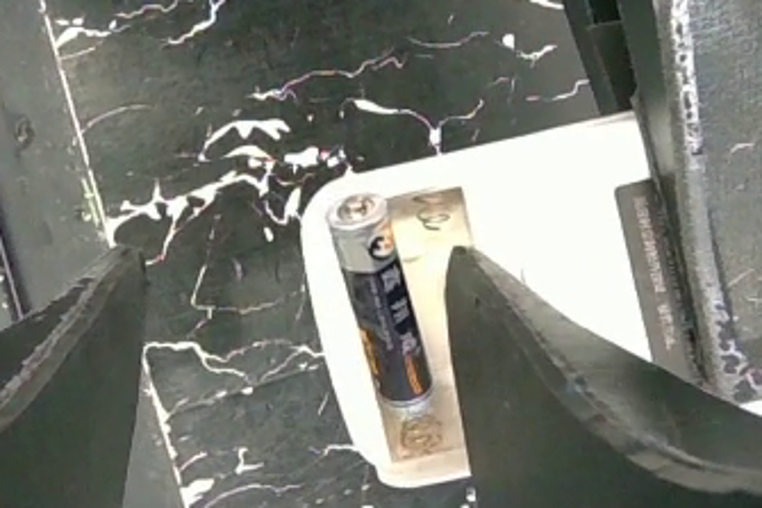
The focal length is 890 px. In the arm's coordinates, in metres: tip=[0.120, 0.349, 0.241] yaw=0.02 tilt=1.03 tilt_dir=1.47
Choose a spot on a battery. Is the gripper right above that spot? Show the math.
Battery: pixel (360, 226)
Where the gripper would land: (300, 271)
Error right in the image ≈ 0.008 m
Error up in the image ≈ 0.007 m
Image right, in the arm's axes = (cos(yaw), sin(yaw)) = (cos(0.02), sin(0.02)) = (1.000, 0.020)
Image up, in the arm's axes = (-sin(yaw), cos(yaw)) = (-0.020, 1.000)
Move = error right × image right + error up × image up = 0.008 × (1.000, 0.020) + 0.007 × (-0.020, 1.000) = (0.008, 0.007) m
Target = tip + move = (0.120, 0.349) + (0.008, 0.007) = (0.128, 0.356) m
Length of the move = √(0.008² + 0.007²) = 0.011 m
Lined up (within 0.02 m)? 0.011 < 0.02, so yes
